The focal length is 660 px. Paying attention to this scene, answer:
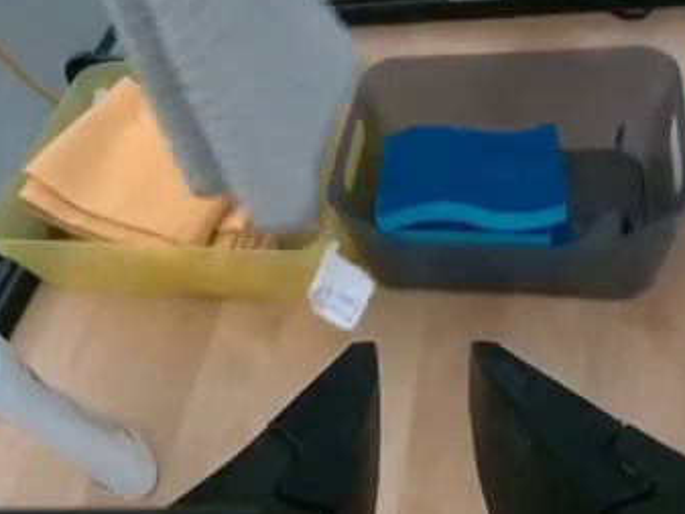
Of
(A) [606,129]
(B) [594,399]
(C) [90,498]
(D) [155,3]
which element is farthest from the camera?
(A) [606,129]

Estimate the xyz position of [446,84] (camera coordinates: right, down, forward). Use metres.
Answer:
(0.070, -0.116, 0.439)

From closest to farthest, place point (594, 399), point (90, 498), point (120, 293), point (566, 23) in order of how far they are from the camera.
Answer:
point (594, 399)
point (90, 498)
point (120, 293)
point (566, 23)

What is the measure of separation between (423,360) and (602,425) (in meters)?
0.326

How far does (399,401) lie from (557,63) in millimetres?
233

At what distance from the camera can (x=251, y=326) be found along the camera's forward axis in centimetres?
44.1

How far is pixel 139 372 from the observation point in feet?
1.442

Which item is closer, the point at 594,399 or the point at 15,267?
the point at 594,399

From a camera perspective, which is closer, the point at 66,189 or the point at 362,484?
the point at 362,484

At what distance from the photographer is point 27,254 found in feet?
1.490

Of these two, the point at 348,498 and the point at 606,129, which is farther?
the point at 606,129

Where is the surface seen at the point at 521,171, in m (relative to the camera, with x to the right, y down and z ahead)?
(0.101, -0.048, 0.367)

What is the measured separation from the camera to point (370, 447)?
3.27 inches

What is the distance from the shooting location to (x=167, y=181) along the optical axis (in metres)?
0.456

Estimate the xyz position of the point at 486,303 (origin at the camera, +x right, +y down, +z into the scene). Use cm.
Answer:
(9.0, 2.9, 41.0)

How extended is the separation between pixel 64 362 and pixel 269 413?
0.527ft

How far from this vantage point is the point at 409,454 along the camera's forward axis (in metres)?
0.364

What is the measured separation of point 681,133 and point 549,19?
0.240m

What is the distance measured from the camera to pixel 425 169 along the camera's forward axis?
383 mm

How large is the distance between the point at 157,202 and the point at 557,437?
40.8cm

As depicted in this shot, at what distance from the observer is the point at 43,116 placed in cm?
221.5

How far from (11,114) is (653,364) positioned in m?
2.381

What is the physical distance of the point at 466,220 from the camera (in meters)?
0.367
